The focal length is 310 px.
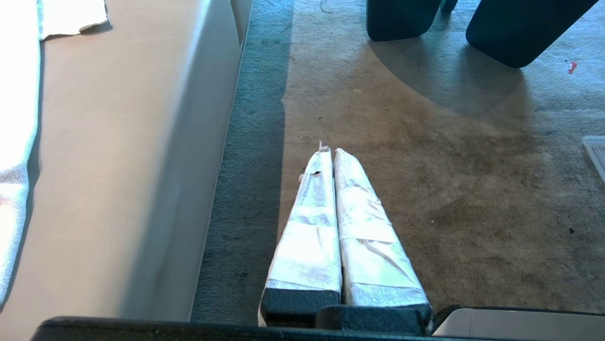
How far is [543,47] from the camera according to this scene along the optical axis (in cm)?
97.5

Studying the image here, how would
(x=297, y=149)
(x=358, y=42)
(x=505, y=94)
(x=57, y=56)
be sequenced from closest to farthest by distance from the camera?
(x=57, y=56)
(x=297, y=149)
(x=505, y=94)
(x=358, y=42)

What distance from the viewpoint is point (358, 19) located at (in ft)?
4.031

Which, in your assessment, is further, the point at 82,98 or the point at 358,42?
the point at 358,42

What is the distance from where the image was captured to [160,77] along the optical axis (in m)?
0.449

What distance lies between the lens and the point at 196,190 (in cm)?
50.7

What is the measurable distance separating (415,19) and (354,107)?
42.8 centimetres

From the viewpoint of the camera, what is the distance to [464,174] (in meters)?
0.871

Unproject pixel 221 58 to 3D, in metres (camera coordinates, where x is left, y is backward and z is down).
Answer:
(0.173, -0.648, -0.250)

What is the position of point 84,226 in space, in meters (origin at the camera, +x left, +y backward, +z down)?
(0.243, -0.338, 0.055)

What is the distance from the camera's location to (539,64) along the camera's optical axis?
1099mm

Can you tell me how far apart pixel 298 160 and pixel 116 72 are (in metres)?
0.530

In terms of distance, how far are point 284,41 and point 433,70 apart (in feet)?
1.829

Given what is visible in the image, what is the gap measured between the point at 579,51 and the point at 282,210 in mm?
1262

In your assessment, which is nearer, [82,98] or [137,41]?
[82,98]

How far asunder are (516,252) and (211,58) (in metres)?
0.840

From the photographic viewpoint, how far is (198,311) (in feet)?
2.275

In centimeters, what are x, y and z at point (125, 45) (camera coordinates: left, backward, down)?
(27.6, -47.2, -20.4)

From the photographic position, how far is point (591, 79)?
1.059 meters

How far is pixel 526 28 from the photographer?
97.5 centimetres

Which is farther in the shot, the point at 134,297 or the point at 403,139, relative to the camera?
the point at 403,139

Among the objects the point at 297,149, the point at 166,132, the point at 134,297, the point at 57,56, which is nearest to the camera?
the point at 134,297

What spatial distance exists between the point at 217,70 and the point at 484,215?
2.470ft
